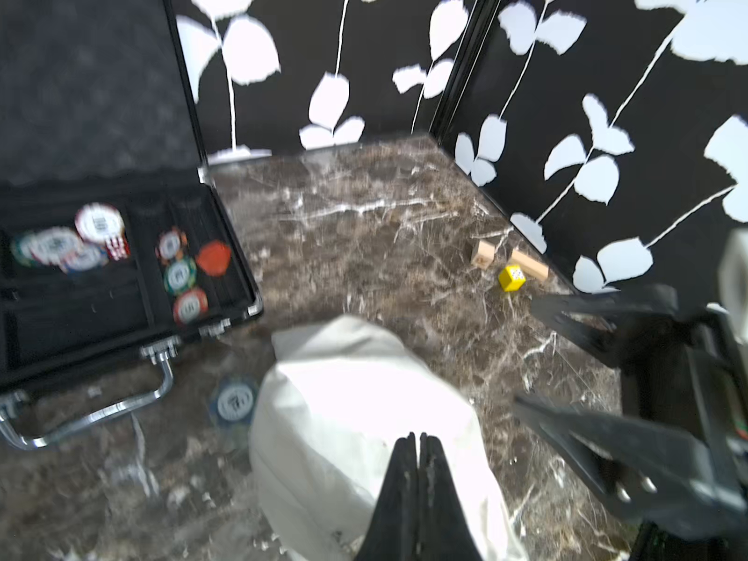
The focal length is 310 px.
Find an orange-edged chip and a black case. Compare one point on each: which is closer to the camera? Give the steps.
Orange-edged chip: at (216, 254), depth ≈ 38.7 cm
Black case: at (88, 127), depth ≈ 33.2 cm
Compare the depths: 33.2 < 38.7
Answer: black case
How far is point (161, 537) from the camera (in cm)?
25.3
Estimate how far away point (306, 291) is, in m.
0.417
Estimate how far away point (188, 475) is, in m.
0.279
